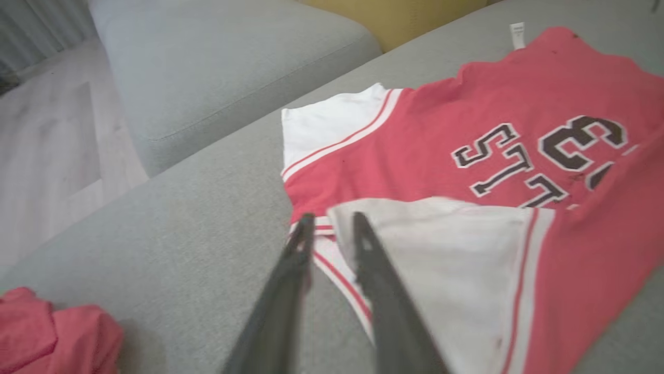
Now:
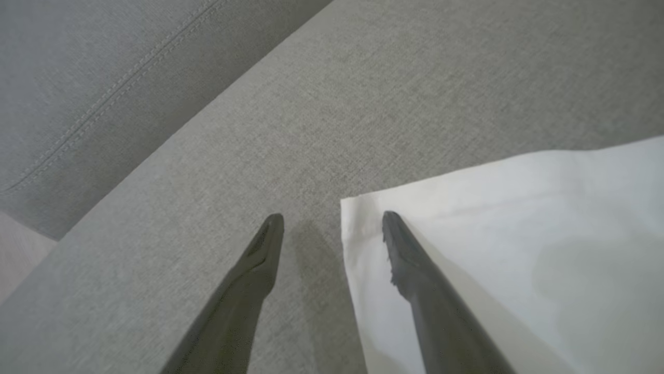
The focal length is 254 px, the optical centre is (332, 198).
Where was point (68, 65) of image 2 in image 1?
[213, 89]
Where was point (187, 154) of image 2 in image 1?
[273, 113]
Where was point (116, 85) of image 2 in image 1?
[234, 100]
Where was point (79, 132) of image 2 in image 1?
[210, 117]
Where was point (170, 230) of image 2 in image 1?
[265, 129]
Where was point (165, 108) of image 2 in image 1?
[253, 116]
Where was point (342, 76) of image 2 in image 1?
[341, 88]
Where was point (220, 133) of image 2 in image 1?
[289, 106]
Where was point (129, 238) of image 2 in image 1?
[245, 133]
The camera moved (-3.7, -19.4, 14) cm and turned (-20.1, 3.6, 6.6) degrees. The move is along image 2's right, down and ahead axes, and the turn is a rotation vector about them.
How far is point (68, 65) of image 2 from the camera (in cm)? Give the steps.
In image 1: (213, 89)
Lens distortion: too large to triangulate
Depth ≈ 20.9 cm
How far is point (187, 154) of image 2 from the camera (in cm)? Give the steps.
In image 1: (273, 113)
Lens distortion: small
Without the rotation = (273, 113) rotated by (20.1, -3.6, -6.6) degrees = (224, 3)
Shift in y = 3 - 154 = -151 px
Pixels from centre = 3 - 198 = -195 px
Depth = (focal length · move down - pixels from centre · move ahead) / shift = (254 · (-19.4) - (-195) · 14) / (-151) = (-4927.6 - (-2730)) / (-151) = -2197.6 / (-151) = 14.6 cm
